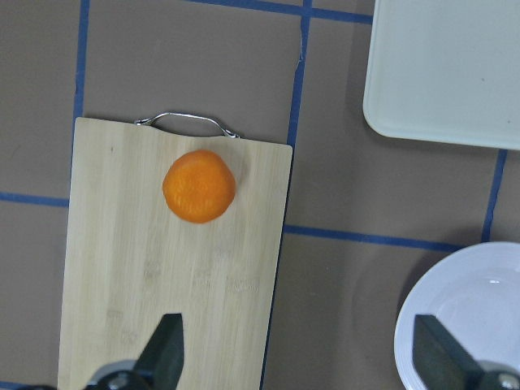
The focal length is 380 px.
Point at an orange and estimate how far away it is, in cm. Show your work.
Location: (199, 185)
Opposite edges: (173, 212), (224, 162)
Size in pixels = sqrt((224 - 173)**2 + (212 - 162)**2) = 71 px
Physical size ~ 7.0 cm
Distance = focal length * physical size / size in pixels = 380 * 7.0 / 71 = 37.5 cm
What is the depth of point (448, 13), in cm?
40.8
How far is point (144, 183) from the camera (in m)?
0.42
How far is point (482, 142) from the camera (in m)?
0.42
